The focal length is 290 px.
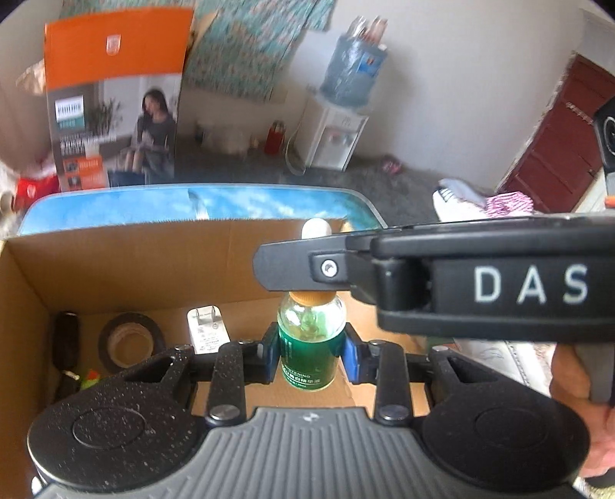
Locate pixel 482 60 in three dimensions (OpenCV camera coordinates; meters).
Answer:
(1.262, -1.475, 1.400)

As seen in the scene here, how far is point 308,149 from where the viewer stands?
1.498 meters

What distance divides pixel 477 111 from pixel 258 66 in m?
1.701

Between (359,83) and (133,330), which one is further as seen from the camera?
(359,83)

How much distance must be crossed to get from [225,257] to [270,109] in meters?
1.486

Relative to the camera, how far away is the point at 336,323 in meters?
0.118

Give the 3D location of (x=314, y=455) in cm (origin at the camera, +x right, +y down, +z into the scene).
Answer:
(0.1, 3.8, 4.7)

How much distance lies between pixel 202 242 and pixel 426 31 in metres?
1.897

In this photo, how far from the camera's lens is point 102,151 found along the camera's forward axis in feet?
2.317

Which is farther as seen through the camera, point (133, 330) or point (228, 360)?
point (133, 330)

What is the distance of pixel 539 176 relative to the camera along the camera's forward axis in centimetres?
207.4

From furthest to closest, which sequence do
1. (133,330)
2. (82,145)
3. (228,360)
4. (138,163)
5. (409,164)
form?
(409,164)
(138,163)
(82,145)
(133,330)
(228,360)

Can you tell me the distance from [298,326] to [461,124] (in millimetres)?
2381

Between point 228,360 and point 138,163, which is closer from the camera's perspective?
point 228,360

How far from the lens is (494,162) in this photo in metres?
2.267

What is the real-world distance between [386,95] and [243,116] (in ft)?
2.957

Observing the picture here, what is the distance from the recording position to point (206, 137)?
138.5cm

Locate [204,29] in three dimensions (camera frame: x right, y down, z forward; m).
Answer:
(-0.310, -0.688, 0.593)

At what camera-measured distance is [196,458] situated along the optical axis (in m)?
0.044

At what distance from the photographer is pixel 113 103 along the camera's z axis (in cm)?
60.9

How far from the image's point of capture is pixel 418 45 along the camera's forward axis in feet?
4.245

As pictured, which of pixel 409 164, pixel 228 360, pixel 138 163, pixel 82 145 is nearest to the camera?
pixel 228 360

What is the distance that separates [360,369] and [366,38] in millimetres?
1532
